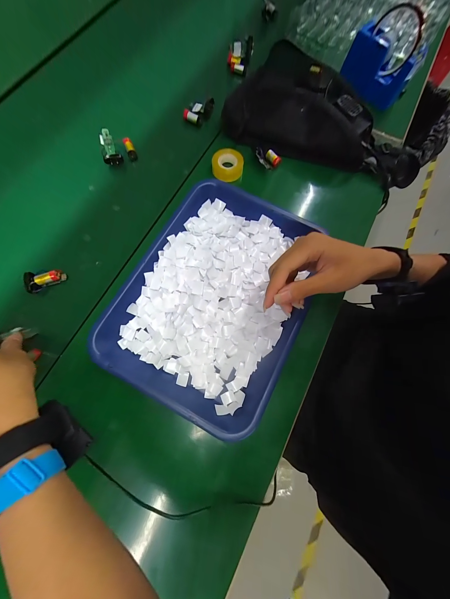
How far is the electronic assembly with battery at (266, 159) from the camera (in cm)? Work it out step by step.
Opposite edges: (255, 148), (277, 166)
Actual size ≈ 5.2 cm
Apparent size = √((277 − 255)² + (166 − 148)²) = 28 px
Focal length ≈ 210 px
Depth = focal length × actual size / apparent size = 210 × 5.2 / 28 = 39.0 cm
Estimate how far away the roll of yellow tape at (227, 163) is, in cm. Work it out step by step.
Opposite edges: (227, 147), (227, 182)
Actual size ≈ 6.5 cm
Apparent size = 182 − 147 = 35 px
Depth = focal length × actual size / apparent size = 210 × 6.5 / 35 = 39.0 cm
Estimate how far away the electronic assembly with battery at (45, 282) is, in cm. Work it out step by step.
Opposite edges: (23, 282), (67, 278)
Actual size ≈ 6.8 cm
Apparent size = √((67 − 23)² + (282 − 278)²) = 44 px
Depth = focal length × actual size / apparent size = 210 × 6.8 / 44 = 32.5 cm
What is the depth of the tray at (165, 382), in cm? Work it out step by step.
Opposite edges: (276, 207), (157, 401)
Actual size ≈ 34.7 cm
Apparent size = √((276 − 157)² + (401 − 207)²) = 228 px
Depth = focal length × actual size / apparent size = 210 × 34.7 / 228 = 32.0 cm
